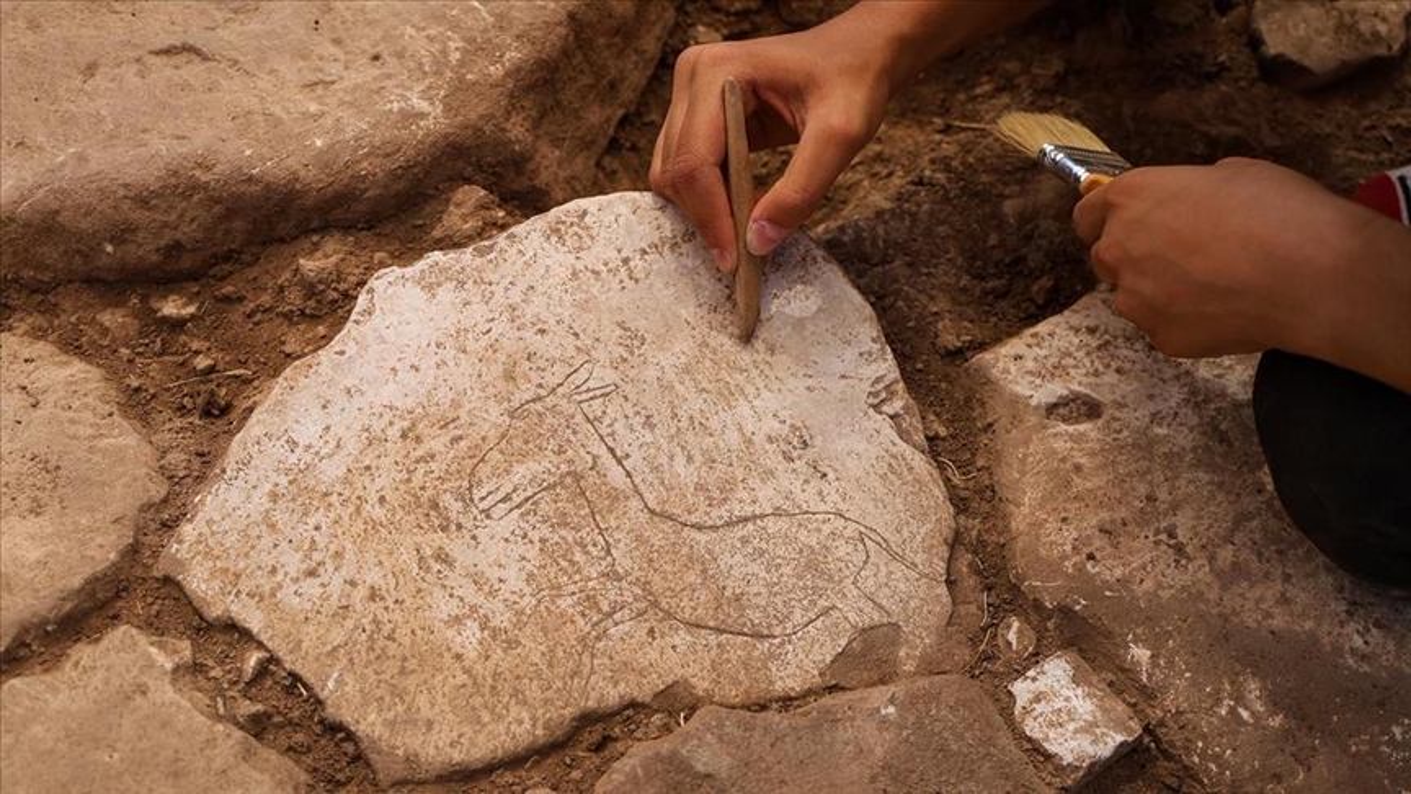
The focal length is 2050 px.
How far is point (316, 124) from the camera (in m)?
1.035
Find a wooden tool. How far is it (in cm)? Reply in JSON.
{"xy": [740, 211], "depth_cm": 96.0}
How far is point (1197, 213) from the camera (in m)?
0.919
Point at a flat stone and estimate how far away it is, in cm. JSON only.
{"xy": [574, 494], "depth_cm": 94.3}
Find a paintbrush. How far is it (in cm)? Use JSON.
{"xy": [1063, 149], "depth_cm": 99.0}
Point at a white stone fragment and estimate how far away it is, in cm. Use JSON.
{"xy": [1073, 714], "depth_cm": 92.6}
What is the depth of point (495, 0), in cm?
109.0
